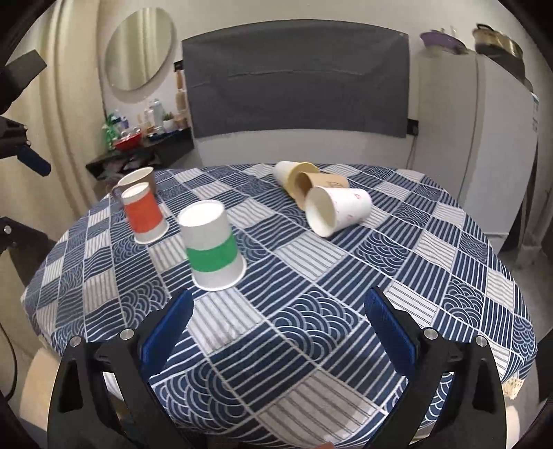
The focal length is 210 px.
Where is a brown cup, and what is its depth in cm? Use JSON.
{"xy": [302, 184], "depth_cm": 38.2}
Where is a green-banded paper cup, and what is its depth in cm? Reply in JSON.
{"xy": [217, 264], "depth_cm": 22.9}
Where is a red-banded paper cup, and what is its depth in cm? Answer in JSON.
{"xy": [148, 225], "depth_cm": 31.5}
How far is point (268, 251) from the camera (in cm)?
29.9
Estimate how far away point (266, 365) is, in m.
0.170
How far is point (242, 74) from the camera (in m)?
0.833
